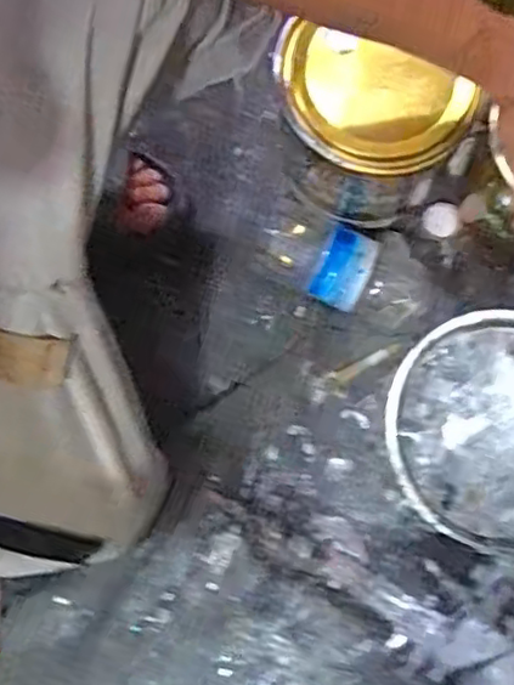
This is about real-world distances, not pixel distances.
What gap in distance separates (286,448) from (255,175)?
270 millimetres

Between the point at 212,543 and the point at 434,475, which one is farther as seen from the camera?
the point at 212,543

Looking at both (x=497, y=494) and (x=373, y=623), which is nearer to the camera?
(x=497, y=494)

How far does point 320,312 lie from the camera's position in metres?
0.716

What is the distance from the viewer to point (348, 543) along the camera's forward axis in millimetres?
704

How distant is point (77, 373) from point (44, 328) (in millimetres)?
44

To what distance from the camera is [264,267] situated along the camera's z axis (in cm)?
71.5

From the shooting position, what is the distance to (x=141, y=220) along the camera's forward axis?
0.727 m

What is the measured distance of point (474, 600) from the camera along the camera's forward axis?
63.1 centimetres

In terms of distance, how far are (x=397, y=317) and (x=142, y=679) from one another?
1.301ft

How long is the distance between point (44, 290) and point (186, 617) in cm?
36.3

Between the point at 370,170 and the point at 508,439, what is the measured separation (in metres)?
0.219

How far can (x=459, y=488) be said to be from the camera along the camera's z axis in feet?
1.635

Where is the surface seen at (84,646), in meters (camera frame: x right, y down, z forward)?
(-0.147, 0.263, 0.697)

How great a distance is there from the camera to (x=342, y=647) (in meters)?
0.693

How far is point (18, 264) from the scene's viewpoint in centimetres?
47.0

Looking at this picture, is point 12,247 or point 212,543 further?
point 212,543

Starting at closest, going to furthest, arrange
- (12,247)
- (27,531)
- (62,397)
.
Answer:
(12,247) → (62,397) → (27,531)

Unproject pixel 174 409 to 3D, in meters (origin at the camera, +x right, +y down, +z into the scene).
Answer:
(-0.075, 0.061, 0.716)

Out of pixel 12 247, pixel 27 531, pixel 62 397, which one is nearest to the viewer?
pixel 12 247

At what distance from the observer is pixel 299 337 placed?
0.720 m

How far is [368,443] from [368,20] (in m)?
0.433

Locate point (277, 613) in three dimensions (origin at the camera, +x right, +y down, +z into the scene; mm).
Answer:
(22, 244, 700)
